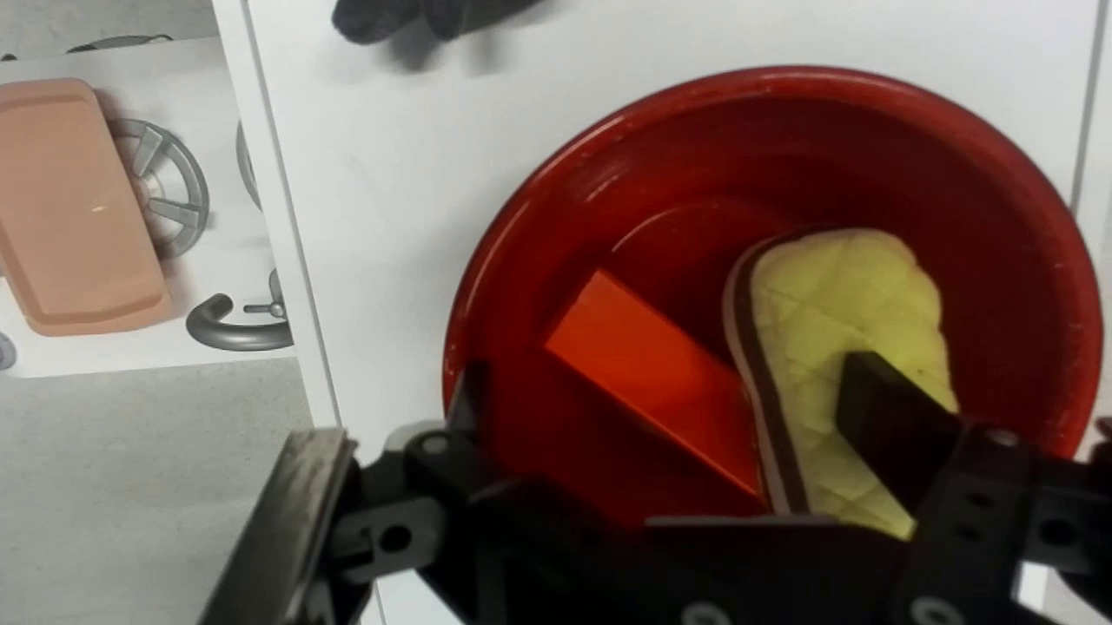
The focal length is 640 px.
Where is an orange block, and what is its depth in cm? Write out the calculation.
Location: (615, 339)
Edge pixels: (649, 424), (704, 350)
Size in the image = sqrt((704 - 649)^2 + (424 - 350)^2) = 92 px
Actual size ≈ 2.7 cm
Depth = focal length * actual size / size in the image = 640 * 2.7 / 92 = 18.8 cm
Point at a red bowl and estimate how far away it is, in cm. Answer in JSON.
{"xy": [921, 159], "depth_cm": 15.7}
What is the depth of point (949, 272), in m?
0.166
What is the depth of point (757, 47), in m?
0.184
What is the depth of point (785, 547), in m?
0.091
